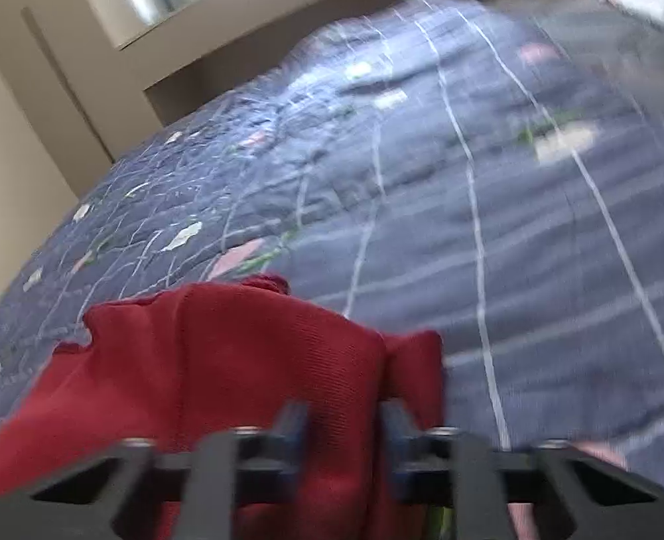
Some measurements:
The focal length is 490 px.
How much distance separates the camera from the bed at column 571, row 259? 209 millimetres
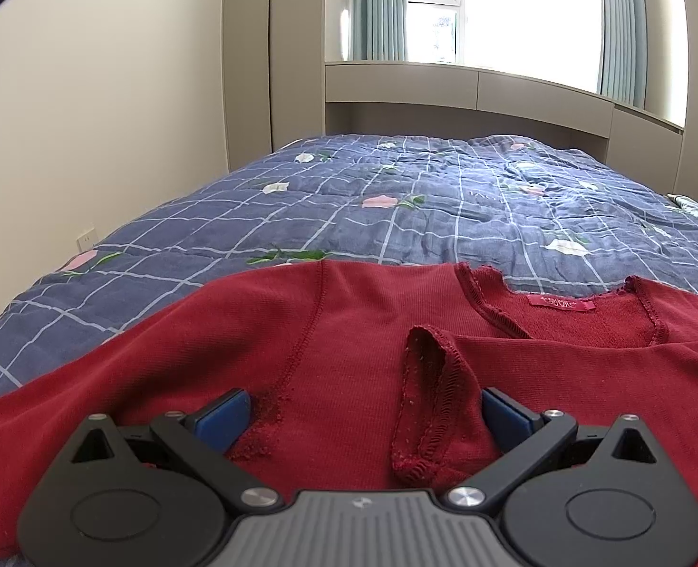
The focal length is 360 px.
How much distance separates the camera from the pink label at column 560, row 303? 221 millimetres
